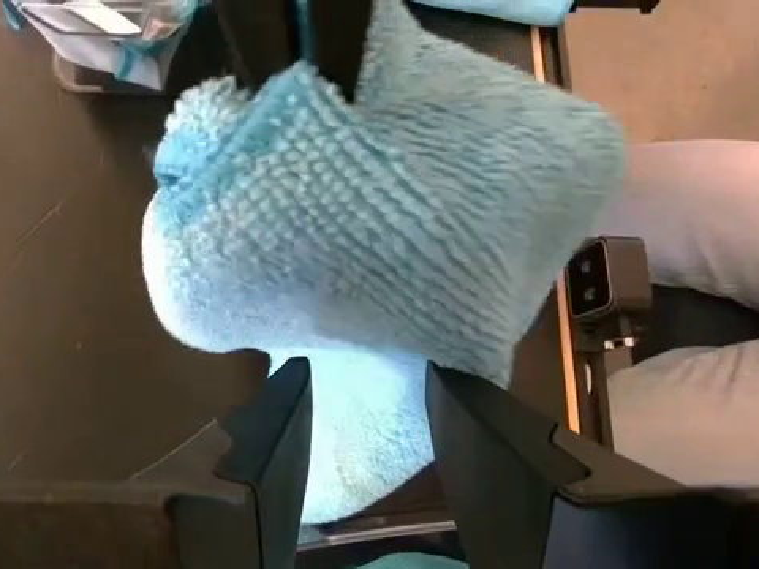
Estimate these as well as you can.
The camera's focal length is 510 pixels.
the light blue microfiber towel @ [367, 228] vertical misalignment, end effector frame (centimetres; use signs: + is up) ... 3.7
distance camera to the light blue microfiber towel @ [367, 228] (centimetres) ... 8.0
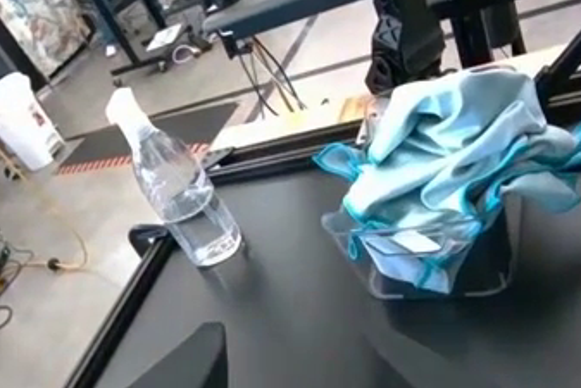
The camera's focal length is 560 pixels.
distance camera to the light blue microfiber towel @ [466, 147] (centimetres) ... 48.1
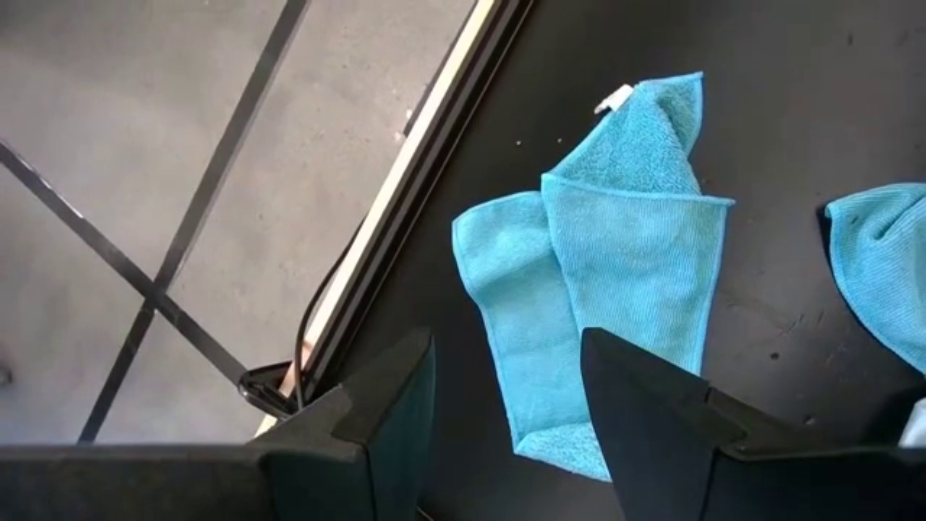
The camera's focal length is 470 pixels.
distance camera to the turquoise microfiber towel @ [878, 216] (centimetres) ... 28.4
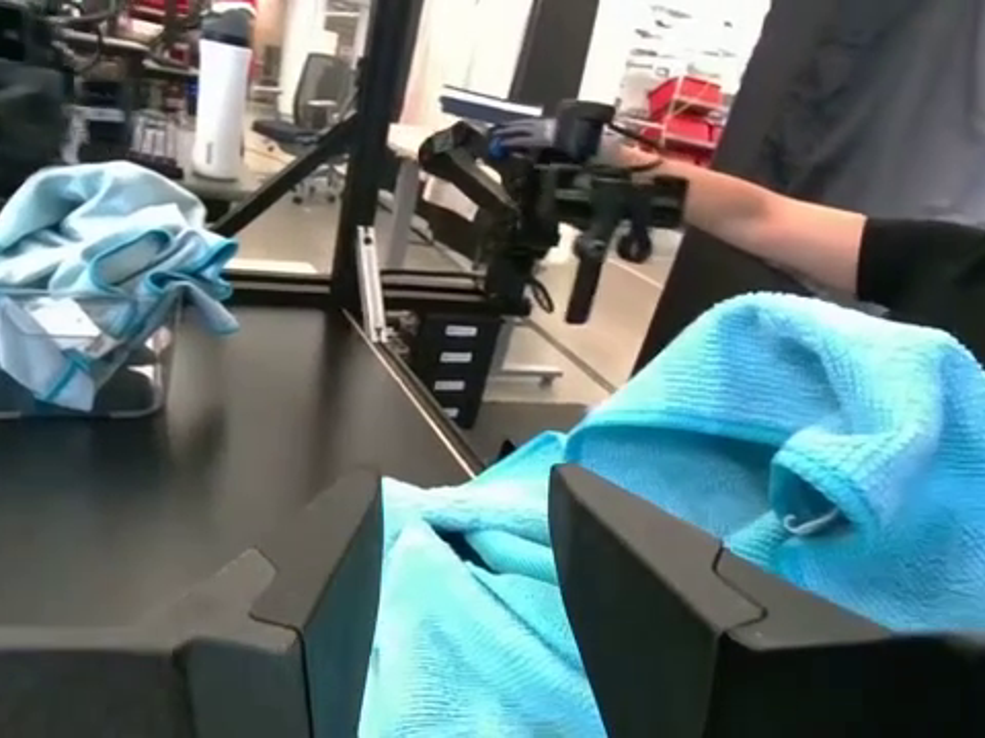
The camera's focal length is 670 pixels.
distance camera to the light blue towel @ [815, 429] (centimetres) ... 13.7
